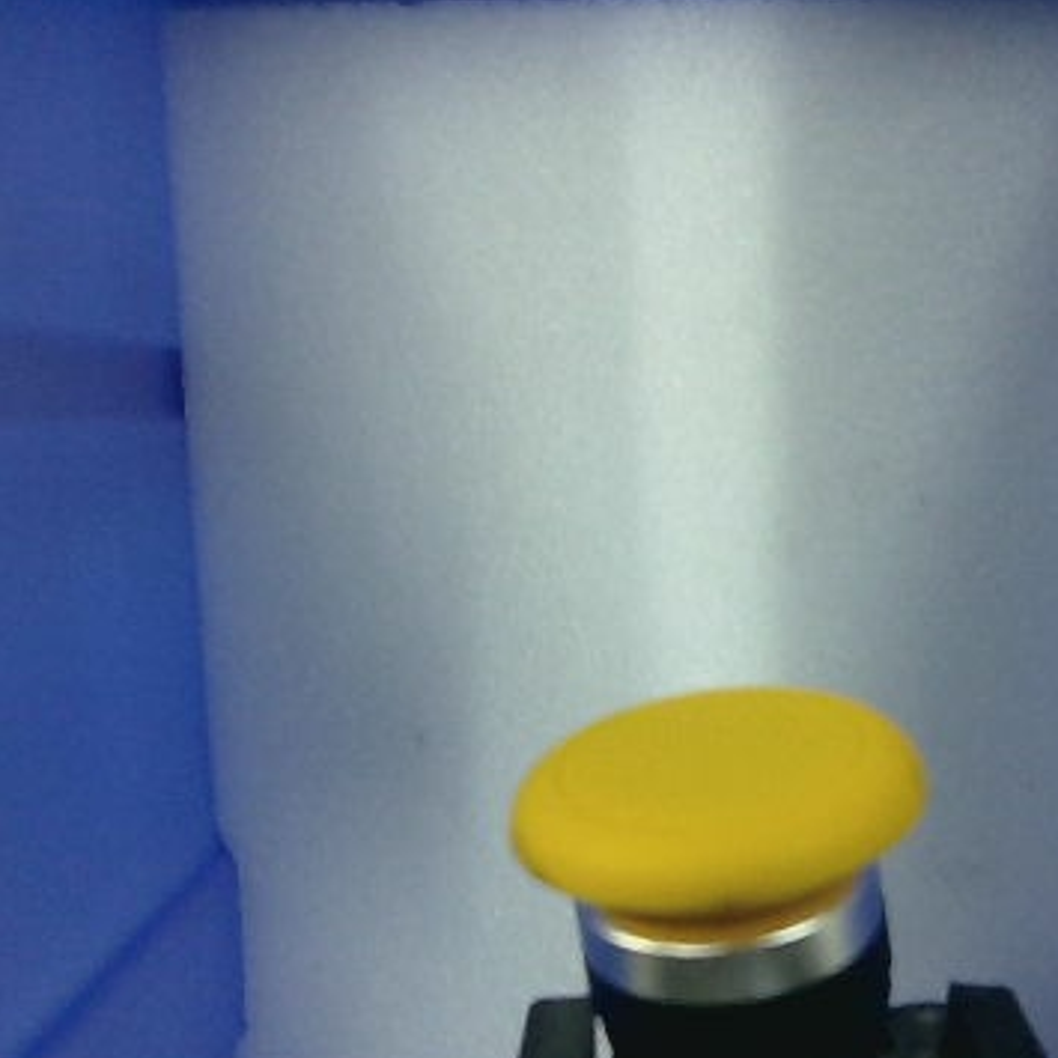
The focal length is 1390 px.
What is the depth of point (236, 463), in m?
0.229
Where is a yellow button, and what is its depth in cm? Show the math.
Location: (731, 803)
Opposite edges: (517, 844), (925, 770)
Apparent size = sqrt((925 - 517)^2 + (844 - 770)^2) = 415 px
Real size ≈ 4.1 cm
Depth = focal length * real size / apparent size = 1390 * 4.1 / 415 = 13.7 cm
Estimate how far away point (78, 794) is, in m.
0.181
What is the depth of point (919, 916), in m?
0.243
